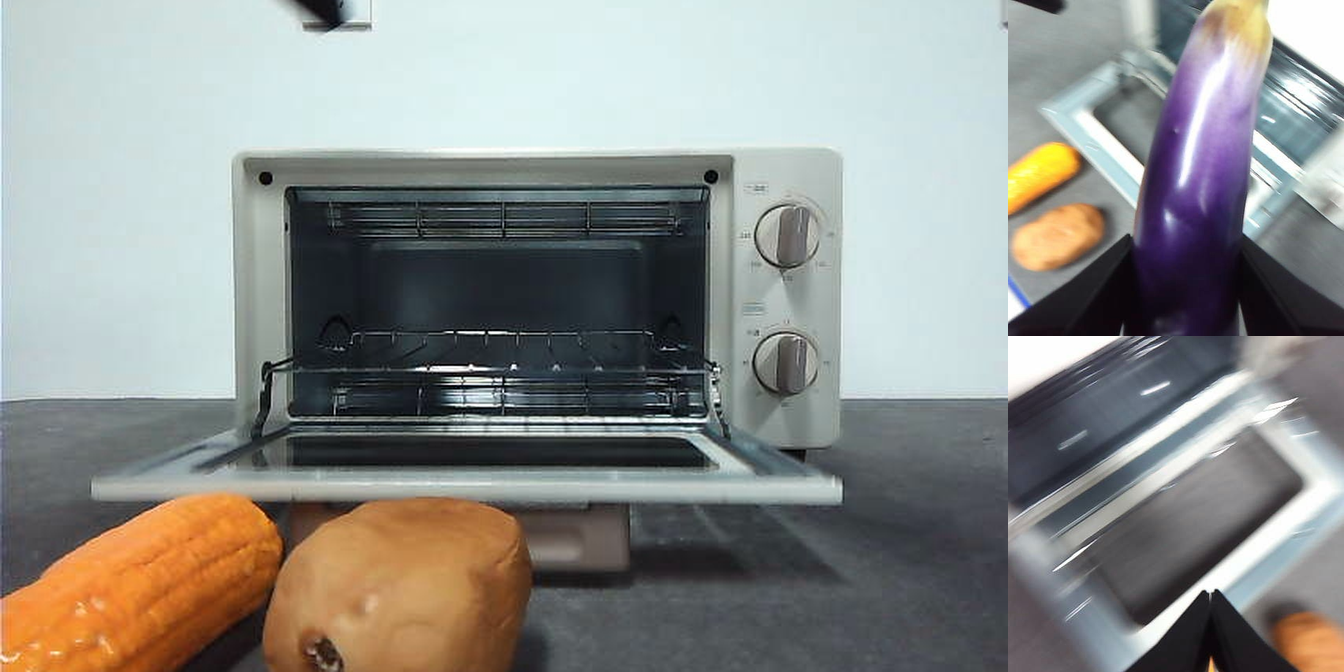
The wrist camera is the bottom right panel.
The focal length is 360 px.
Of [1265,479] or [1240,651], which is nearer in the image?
[1240,651]

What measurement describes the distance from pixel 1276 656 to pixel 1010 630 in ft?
1.03

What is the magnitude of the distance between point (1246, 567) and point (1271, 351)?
8.42 inches

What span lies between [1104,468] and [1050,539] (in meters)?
0.09

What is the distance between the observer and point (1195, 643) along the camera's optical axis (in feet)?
0.29

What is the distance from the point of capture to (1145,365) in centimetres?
32.4

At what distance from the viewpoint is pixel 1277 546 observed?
0.36m

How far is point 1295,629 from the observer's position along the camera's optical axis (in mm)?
294

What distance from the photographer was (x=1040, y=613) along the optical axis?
1.098ft

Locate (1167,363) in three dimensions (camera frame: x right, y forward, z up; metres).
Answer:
(-0.007, 0.325, 0.125)

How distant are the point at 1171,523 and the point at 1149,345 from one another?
0.17m

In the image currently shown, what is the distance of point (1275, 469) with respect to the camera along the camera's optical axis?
1.268 ft

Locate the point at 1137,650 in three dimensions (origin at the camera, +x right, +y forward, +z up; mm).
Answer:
(-34, 328, -133)

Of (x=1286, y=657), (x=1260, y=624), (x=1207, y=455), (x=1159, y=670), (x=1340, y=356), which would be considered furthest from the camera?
(x=1340, y=356)

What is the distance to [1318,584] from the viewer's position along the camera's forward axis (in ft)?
1.15

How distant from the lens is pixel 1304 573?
35.4 cm

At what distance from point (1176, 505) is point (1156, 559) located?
0.06m

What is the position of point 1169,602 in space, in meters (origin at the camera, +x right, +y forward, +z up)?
(-0.006, 0.341, -0.094)

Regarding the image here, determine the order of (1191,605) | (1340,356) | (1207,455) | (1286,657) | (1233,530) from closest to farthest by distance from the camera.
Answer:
(1191,605) < (1286,657) < (1233,530) < (1207,455) < (1340,356)

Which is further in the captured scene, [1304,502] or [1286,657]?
[1304,502]

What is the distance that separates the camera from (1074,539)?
0.35 m

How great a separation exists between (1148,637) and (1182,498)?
13.8cm
